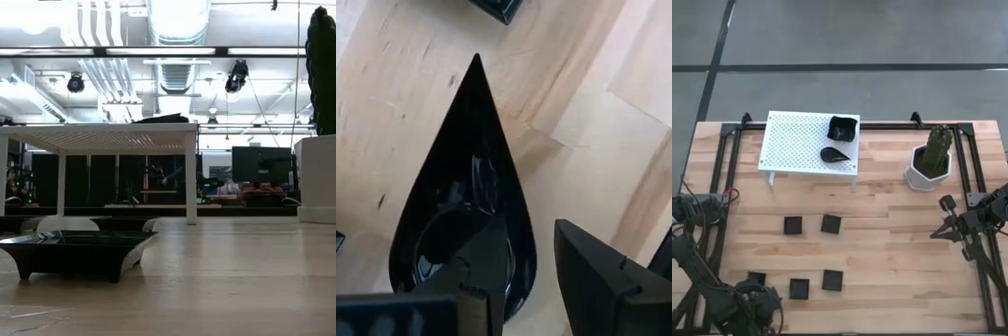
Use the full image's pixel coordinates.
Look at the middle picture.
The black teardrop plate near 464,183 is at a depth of 0.11 m.
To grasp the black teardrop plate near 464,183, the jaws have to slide left.
